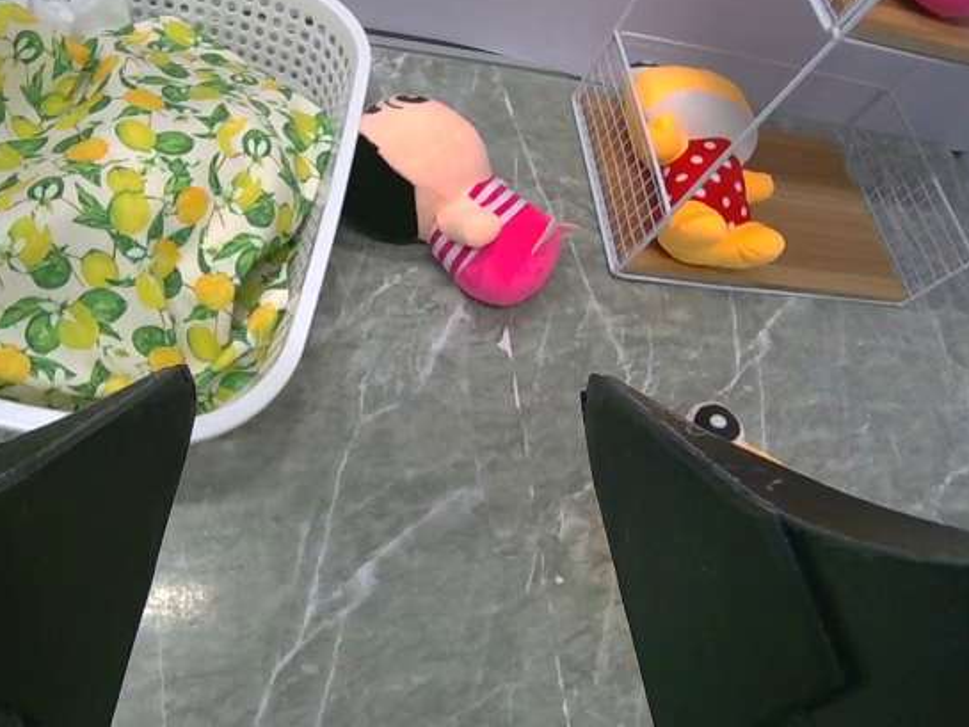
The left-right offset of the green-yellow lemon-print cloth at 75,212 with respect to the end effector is 17.1 cm to the left.
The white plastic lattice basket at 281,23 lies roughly 43.6 cm from the fingertips.
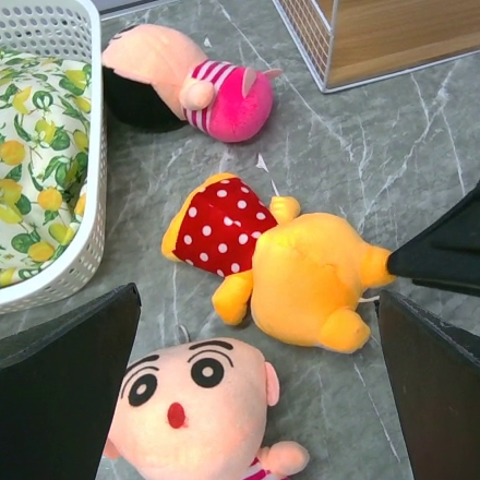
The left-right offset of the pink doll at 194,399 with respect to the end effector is 4.5 cm to the left.
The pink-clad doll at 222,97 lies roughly 31.0 cm from the fingertips.
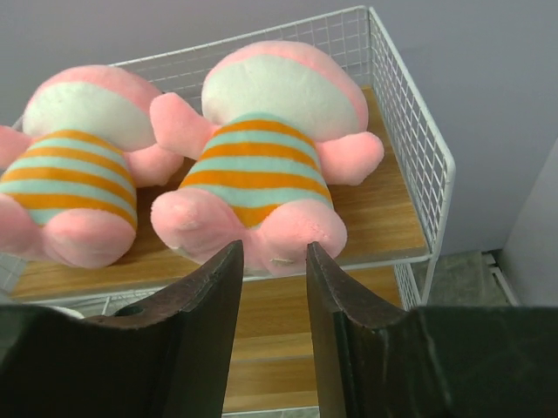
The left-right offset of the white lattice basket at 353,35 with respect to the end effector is 6.3 cm to the right.
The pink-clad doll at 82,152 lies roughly 16.1 cm from the fingertips.
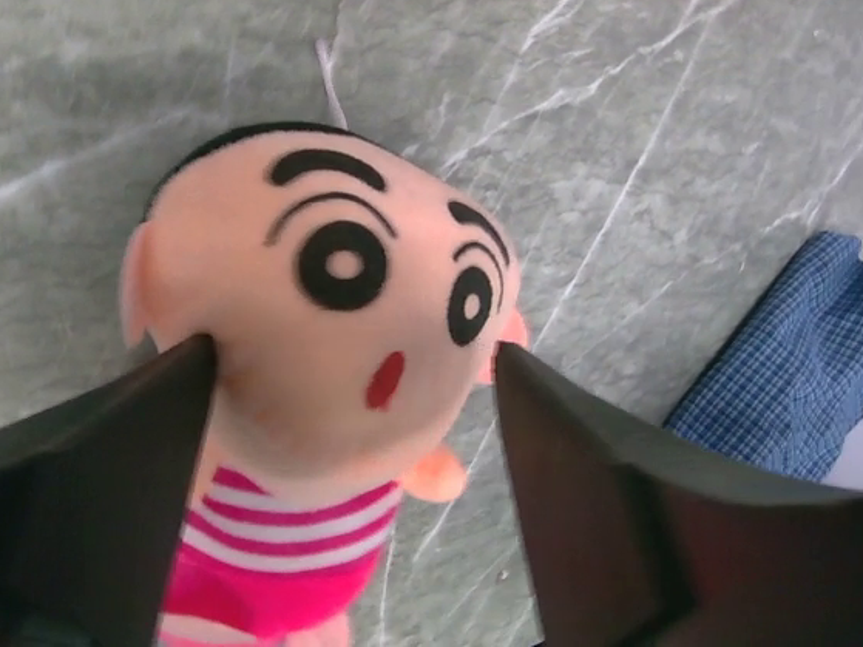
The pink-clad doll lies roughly 1.9 cm from the fingertips.
